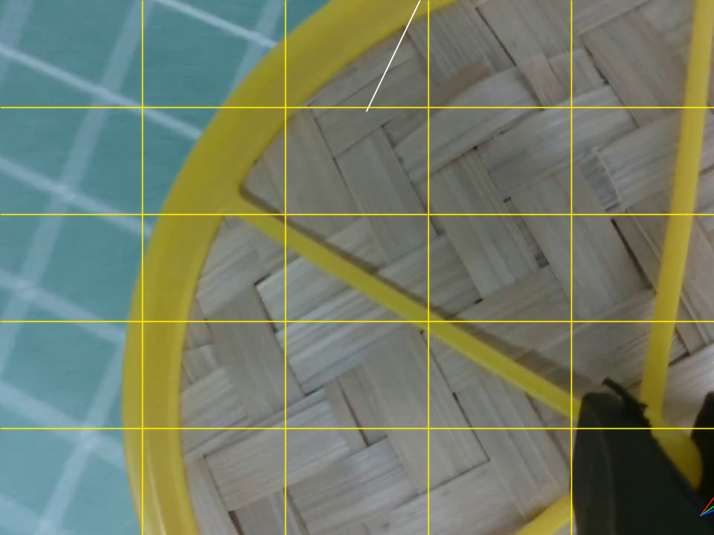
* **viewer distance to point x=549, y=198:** 12.9 centimeters
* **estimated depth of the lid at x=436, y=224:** 13.2 centimeters
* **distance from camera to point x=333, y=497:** 13.0 centimeters
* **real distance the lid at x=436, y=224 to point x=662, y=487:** 6.4 centimeters
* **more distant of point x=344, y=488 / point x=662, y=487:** point x=344, y=488
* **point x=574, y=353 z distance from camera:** 12.3 centimeters
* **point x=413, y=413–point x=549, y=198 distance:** 4.9 centimeters
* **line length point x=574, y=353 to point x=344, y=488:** 5.1 centimeters
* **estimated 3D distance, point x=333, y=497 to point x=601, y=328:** 6.1 centimeters
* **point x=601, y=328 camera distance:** 12.3 centimeters
